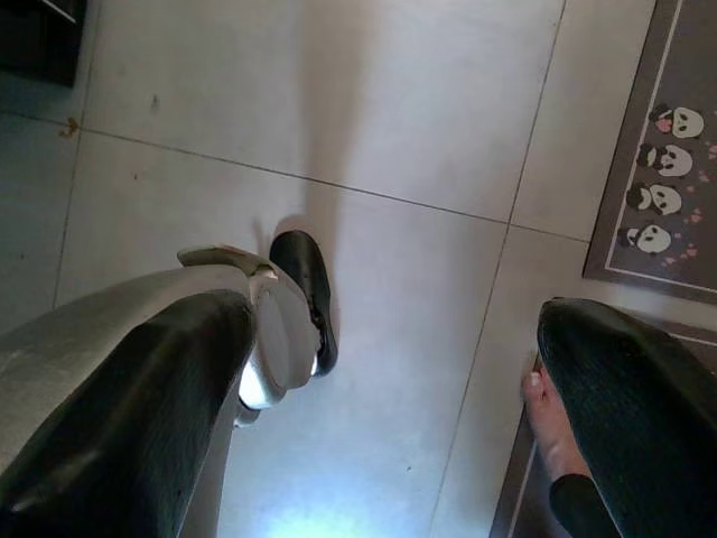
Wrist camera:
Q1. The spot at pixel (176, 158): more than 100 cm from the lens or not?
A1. no

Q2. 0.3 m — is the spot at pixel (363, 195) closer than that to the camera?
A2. no

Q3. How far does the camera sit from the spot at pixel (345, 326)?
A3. The camera is 63.7 cm from the spot at pixel (345, 326).

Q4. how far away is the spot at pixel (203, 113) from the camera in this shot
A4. Maybe 58.2 cm.

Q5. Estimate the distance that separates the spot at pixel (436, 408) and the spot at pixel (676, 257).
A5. That's roughly 39.0 cm.

